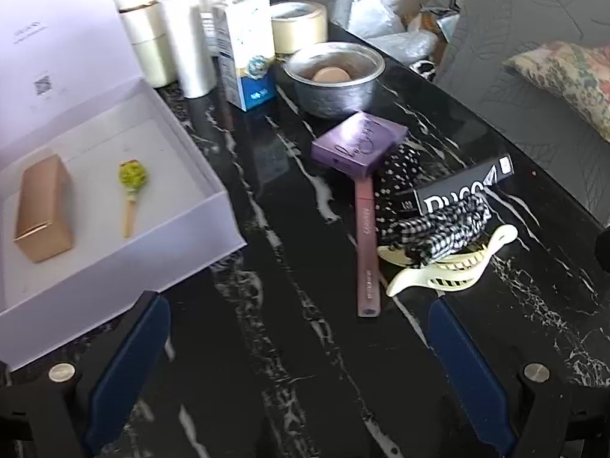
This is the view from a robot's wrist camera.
Which side of the image would the lid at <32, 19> move toward on its way to the box at <242, 24>, the left or the right?
1) right
2) left
1

Would the gripper, opening to 0.9 in, be too small for the box at <242, 24>?
1) Yes
2) No
1

